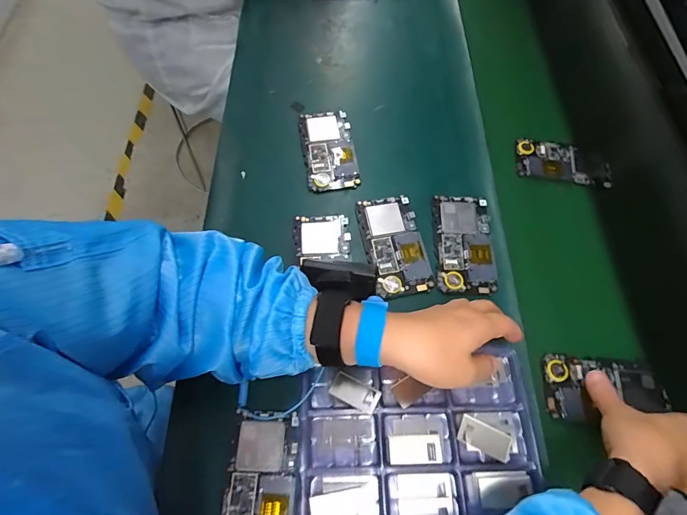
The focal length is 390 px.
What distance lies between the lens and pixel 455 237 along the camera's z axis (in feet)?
1.508

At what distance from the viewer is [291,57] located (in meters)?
0.585

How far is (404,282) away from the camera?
0.439 metres

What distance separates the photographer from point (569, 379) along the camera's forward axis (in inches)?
15.83

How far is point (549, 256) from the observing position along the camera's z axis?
0.616 metres

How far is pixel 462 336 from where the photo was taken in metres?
0.300

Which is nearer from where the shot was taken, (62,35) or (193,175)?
(62,35)

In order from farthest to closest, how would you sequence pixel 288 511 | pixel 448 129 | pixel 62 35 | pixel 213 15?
pixel 62 35
pixel 213 15
pixel 448 129
pixel 288 511

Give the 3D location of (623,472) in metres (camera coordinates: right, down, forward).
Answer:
(0.190, 0.146, 0.266)

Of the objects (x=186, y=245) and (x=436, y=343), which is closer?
(x=436, y=343)

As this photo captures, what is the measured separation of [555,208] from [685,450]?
384 mm

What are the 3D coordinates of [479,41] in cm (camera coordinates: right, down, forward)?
(34.6, -55.0, 99.9)

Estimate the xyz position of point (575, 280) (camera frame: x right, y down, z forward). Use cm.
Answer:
(35.8, 3.5, 60.6)

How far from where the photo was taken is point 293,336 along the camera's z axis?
303mm

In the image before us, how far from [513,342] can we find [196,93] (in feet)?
2.679

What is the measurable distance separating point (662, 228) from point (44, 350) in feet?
2.368

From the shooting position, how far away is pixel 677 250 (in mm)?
559

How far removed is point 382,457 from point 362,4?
0.679m

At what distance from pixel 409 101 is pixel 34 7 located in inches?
39.84

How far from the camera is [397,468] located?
330 millimetres

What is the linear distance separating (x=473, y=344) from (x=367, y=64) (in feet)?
1.575

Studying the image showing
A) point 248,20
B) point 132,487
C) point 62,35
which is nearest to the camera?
point 132,487

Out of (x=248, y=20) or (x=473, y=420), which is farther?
(x=248, y=20)
